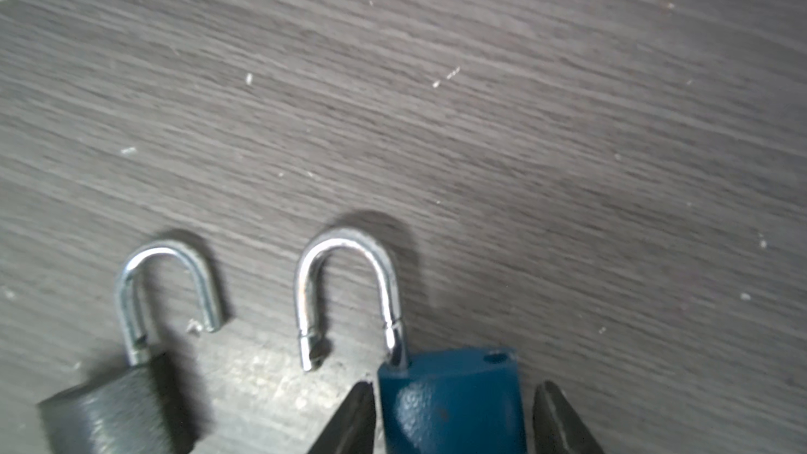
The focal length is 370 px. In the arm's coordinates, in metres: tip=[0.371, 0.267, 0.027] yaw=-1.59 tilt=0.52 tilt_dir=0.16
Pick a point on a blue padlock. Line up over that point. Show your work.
Blue padlock: at (454, 431)
Going straight down, the gripper lands at: (451, 400)
Error right in the picture ≈ 0.001 m
Error up in the picture ≈ -0.004 m
Picture right, in the arm's axes = (cos(yaw), sin(yaw)) = (cos(-1.59), sin(-1.59)) = (-0.019, -1.000)
Picture up, in the arm's axes = (-sin(yaw), cos(yaw)) = (1.000, -0.019)
Move = error right × picture right + error up × picture up = 0.001 × (-0.019, -1.000) + (-0.004) × (1.000, -0.019) = (-0.004, -0.001) m
Target = tip + move = (0.371, 0.267) + (-0.004, -0.001) = (0.367, 0.266) m
Distance to move = √((-0.004)² + (-0.001)²) = 0.004 m
Lined up before moving (within 0.02 m)? 0.004 < 0.02, so yes
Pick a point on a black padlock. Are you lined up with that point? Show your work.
Black padlock: at (114, 438)
Going straight down, the gripper lands at: (451, 400)
Error right in the picture ≈ -0.091 m
Error up in the picture ≈ -0.012 m
Picture right, in the arm's axes = (cos(yaw), sin(yaw)) = (cos(-1.59), sin(-1.59)) = (-0.019, -1.000)
Picture up, in the arm's axes = (-sin(yaw), cos(yaw)) = (1.000, -0.019)
Move = error right × picture right + error up × picture up = -0.091 × (-0.019, -1.000) + (-0.012) × (1.000, -0.019) = (-0.010, 0.091) m
Target = tip + move = (0.371, 0.267) + (-0.010, 0.091) = (0.361, 0.358) m
Distance to move = √((-0.010)² + 0.091²) = 0.092 m
Lined up (within 0.02 m)? 0.092 ≥ 0.02, so no
